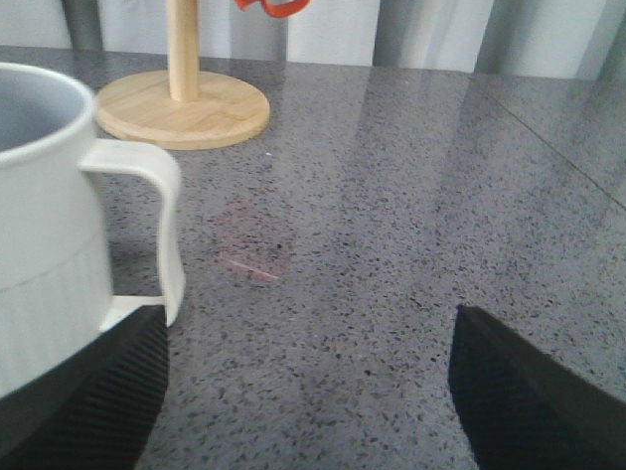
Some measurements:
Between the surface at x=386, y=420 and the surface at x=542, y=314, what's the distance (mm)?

Around 105 mm

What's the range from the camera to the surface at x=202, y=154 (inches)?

Around 13.2 in

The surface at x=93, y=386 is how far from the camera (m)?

Around 0.083 m

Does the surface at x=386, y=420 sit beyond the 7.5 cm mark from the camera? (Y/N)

Y

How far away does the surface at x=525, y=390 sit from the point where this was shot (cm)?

Around 7.6 cm

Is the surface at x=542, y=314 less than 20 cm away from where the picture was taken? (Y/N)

N

